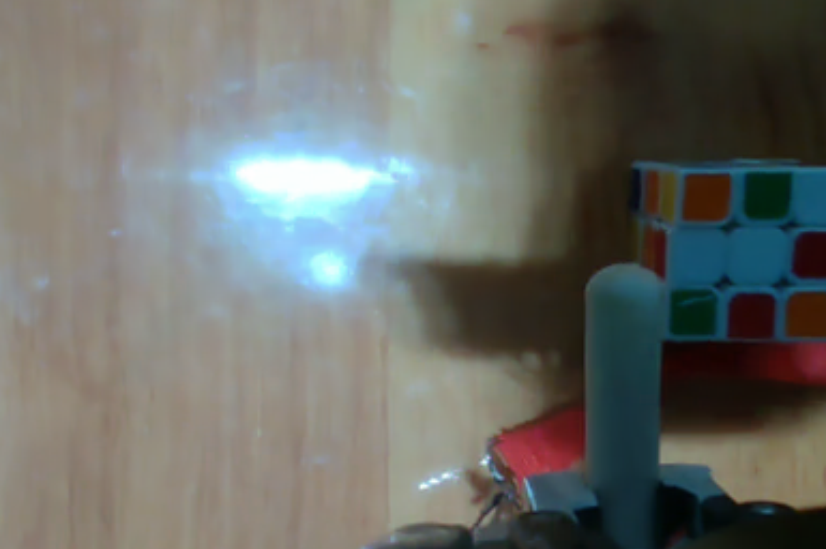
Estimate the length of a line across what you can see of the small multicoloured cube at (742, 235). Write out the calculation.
Real span: about 5.6 cm
Endpoints: (742, 161), (742, 339)
Apparent span = 339 - 161 = 178 px
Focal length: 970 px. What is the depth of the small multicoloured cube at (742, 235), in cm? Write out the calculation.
Distance from the camera = focal length * real span / apparent span = 970 * 5.6 / 178 = 30.5 cm
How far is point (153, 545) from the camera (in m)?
0.37
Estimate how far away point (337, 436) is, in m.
0.36
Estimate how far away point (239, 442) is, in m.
0.36
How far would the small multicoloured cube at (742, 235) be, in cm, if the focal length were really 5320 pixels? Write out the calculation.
Distance from the camera = focal length * real span / apparent span = 5320 * 5.6 / 178 = 167.4 cm
